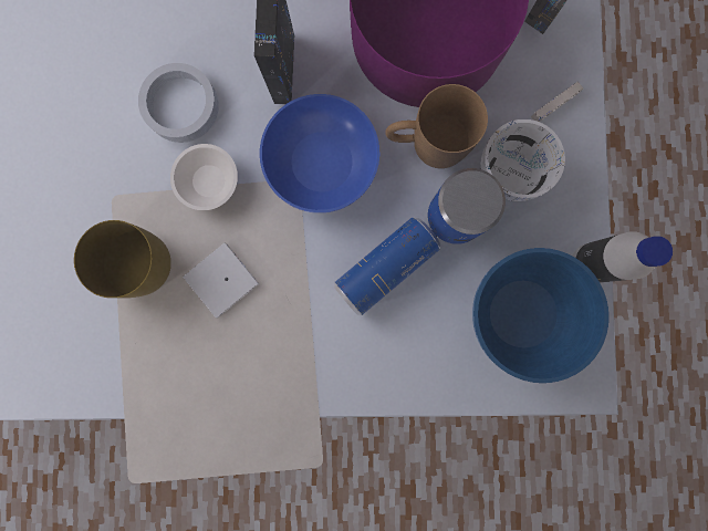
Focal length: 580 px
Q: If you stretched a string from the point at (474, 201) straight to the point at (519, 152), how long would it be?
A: 15 cm.
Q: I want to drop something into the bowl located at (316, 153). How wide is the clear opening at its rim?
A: 14 cm.
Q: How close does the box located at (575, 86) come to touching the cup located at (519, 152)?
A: 3 cm.
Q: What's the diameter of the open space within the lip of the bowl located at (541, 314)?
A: 14 cm.
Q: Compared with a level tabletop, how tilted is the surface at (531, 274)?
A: 54 degrees.
